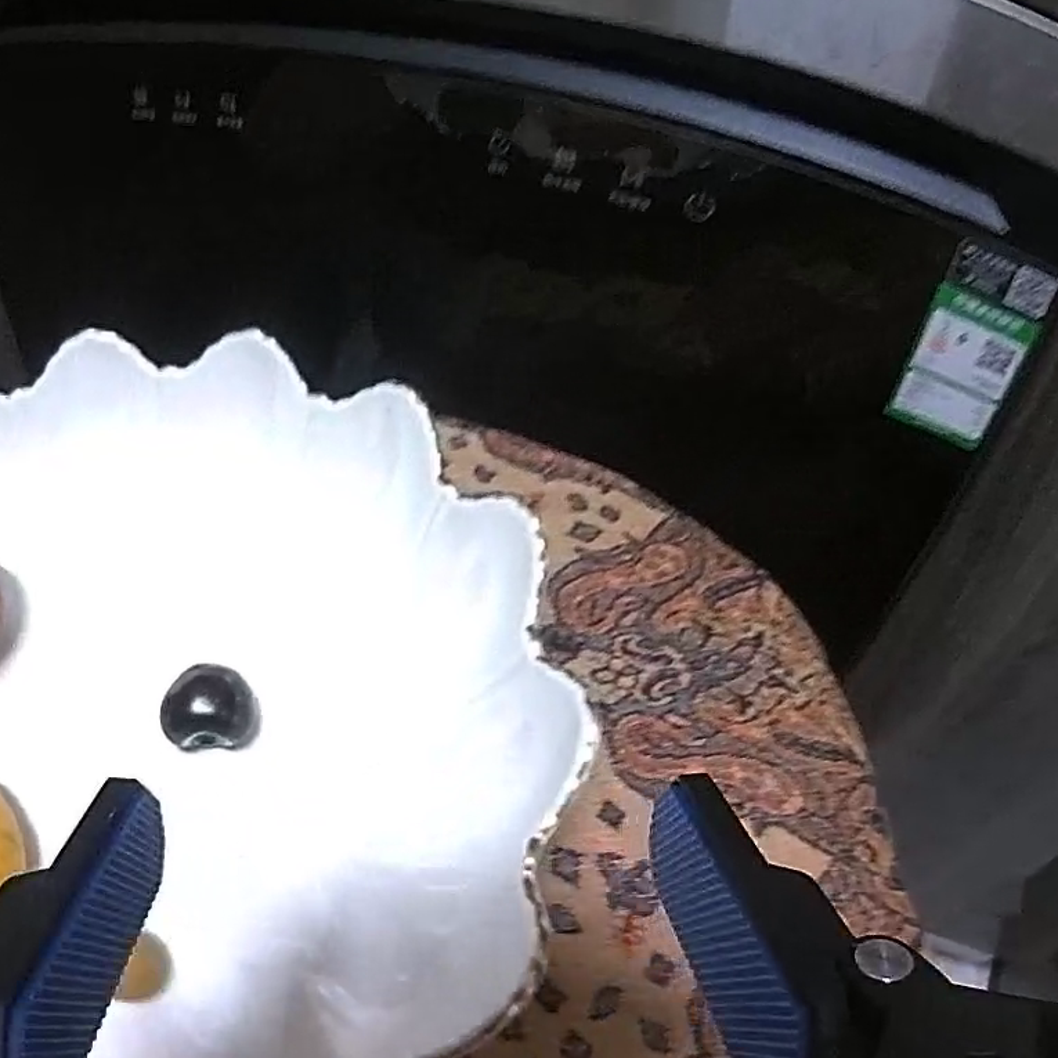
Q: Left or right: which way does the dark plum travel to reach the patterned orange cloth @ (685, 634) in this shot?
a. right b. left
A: a
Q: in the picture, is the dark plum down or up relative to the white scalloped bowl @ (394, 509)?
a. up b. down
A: b
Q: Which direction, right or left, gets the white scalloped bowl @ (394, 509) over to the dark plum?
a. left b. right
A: a
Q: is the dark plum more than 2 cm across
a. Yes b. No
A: a
